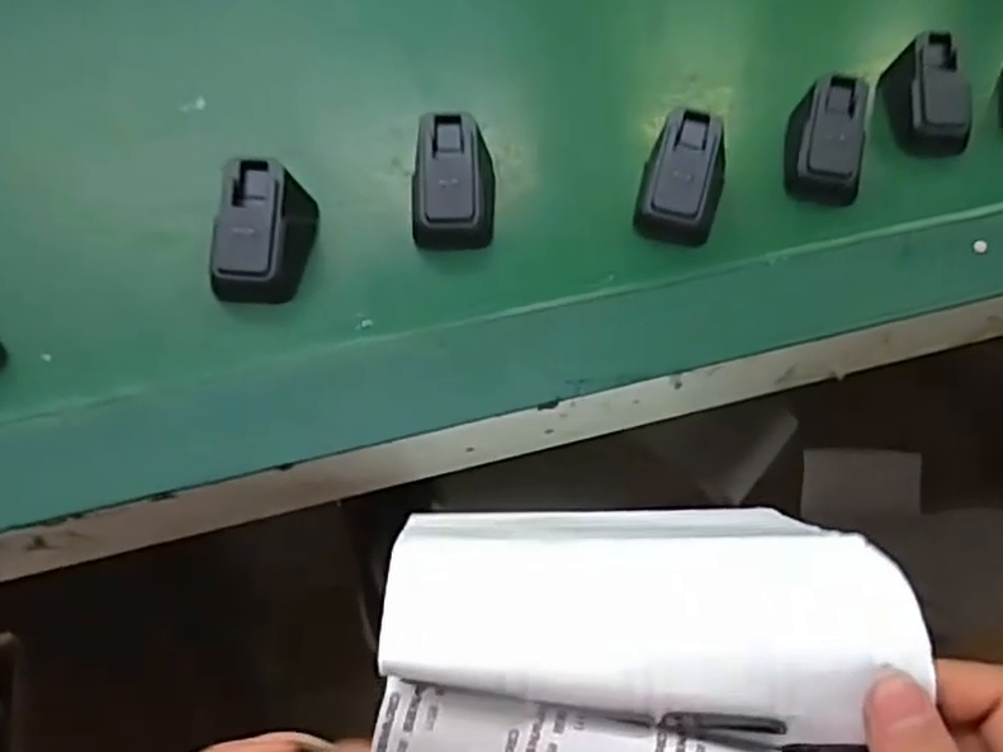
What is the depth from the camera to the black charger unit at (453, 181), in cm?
45.0
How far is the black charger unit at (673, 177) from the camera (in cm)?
45.9
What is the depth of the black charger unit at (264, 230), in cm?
42.7
